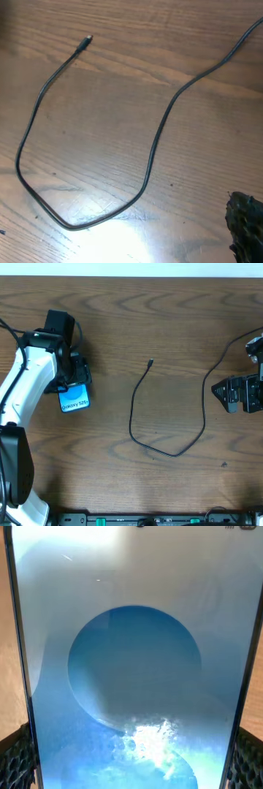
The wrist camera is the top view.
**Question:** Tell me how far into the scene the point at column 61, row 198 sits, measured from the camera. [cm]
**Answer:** 35.0 centimetres.

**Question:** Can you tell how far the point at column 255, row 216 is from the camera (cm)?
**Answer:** The depth is 8.3 centimetres.

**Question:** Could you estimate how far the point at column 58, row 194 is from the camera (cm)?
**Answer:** The point at column 58, row 194 sits about 35.1 centimetres away.

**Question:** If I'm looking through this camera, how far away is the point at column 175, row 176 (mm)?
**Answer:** It's 326 millimetres away.

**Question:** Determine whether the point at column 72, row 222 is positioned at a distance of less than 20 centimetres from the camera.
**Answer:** no

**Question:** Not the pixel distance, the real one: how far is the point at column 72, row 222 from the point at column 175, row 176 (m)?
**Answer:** 0.163 metres

